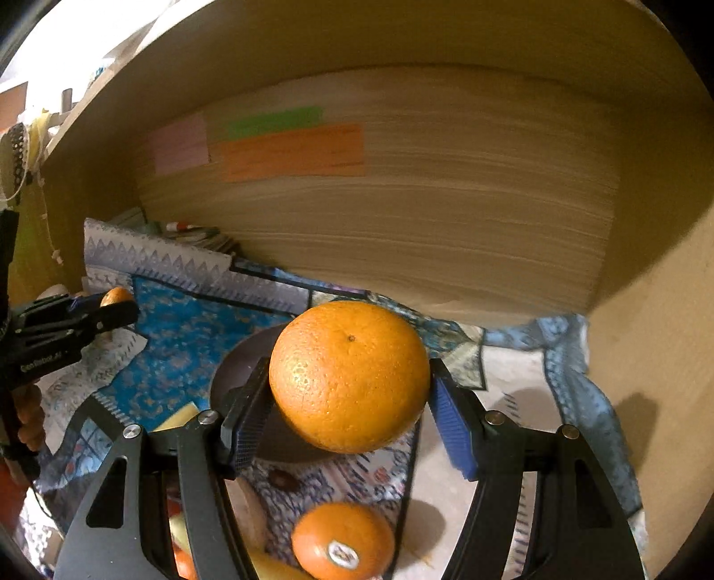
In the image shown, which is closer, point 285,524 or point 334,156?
point 285,524

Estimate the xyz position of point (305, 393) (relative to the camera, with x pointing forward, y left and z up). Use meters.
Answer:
(0.085, 0.014, -0.032)

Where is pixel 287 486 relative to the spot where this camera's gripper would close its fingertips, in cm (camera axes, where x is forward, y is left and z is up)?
(5.6, 5.3, -12.2)

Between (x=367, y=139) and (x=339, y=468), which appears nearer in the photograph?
(x=339, y=468)

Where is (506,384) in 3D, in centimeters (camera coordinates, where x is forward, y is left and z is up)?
(27.5, -18.5, -10.4)

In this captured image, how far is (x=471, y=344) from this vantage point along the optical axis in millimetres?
324

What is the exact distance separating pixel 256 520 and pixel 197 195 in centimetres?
44.0

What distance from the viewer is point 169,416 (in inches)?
9.55

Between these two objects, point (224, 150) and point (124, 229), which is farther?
point (224, 150)

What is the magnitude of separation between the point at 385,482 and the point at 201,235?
0.400 m

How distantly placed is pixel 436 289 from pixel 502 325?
0.333ft

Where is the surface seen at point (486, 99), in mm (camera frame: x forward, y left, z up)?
(203, -140, 201)

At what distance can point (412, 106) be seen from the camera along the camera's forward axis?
23.5 cm

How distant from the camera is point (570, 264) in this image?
25.6cm

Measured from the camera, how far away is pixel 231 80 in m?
0.255

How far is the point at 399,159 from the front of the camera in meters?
0.272

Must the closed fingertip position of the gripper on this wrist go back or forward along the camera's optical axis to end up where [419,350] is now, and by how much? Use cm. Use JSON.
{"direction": "back", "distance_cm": 3.2}

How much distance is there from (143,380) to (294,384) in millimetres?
332

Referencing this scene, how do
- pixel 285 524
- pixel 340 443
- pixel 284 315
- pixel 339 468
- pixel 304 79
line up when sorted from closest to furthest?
pixel 340 443
pixel 285 524
pixel 339 468
pixel 304 79
pixel 284 315

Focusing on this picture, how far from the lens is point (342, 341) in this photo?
3.63 inches

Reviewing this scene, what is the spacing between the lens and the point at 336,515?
0.138 metres

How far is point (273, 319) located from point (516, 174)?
361 millimetres

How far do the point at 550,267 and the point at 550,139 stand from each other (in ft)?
0.499

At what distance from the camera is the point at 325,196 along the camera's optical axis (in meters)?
0.322

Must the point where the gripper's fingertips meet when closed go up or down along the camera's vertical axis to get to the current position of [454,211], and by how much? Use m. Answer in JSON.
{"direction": "up", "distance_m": 0.131}

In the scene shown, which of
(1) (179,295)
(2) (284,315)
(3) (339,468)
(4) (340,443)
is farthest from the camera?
(2) (284,315)

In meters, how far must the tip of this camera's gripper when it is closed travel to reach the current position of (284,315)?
0.271
